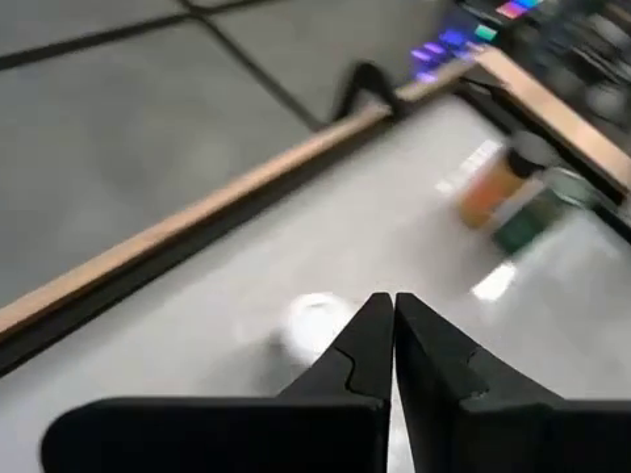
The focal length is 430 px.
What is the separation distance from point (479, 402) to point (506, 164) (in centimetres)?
40.0

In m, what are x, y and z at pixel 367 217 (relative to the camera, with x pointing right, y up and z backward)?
(0.056, 0.020, -0.446)

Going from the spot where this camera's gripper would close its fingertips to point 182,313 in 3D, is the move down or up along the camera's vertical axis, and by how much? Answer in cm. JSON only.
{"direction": "down", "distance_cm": 4.1}

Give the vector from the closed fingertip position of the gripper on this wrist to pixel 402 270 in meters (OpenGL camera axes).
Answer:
(0.067, -0.013, -0.313)

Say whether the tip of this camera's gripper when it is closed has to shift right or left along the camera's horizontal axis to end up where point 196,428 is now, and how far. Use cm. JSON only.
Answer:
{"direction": "left", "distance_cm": 3.0}

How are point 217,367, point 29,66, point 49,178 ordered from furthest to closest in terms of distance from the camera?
point 29,66, point 49,178, point 217,367

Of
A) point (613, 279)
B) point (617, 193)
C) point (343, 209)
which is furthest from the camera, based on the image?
point (617, 193)

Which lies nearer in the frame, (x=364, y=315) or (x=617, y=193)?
(x=364, y=315)

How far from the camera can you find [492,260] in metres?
0.454

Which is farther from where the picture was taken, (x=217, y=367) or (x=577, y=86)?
(x=577, y=86)

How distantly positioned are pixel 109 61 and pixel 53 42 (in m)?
0.207

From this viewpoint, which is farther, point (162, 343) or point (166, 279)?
point (166, 279)

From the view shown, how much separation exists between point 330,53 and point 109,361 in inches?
78.83

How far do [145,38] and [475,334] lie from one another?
6.128 feet

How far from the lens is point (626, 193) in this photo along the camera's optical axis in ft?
1.826

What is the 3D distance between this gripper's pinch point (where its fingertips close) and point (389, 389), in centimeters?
4.7

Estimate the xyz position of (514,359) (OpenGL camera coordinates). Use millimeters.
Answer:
(194, -119, -394)

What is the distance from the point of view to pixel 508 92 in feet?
2.030

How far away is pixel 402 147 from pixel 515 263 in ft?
0.627

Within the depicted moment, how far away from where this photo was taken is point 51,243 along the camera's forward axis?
126.1 cm

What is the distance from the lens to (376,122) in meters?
0.513

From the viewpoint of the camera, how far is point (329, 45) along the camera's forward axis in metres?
2.085

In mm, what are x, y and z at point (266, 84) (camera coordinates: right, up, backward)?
(-202, 639, -1821)

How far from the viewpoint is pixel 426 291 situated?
1.358 feet

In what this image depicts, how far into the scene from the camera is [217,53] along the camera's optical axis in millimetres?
1859

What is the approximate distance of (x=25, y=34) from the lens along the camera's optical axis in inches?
65.78

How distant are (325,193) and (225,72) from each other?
5.058 feet
